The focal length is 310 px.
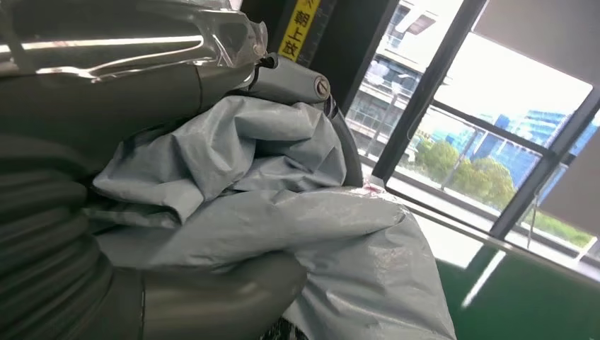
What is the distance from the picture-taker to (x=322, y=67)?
0.318 meters

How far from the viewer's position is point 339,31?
30.6cm

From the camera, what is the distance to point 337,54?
0.312 meters
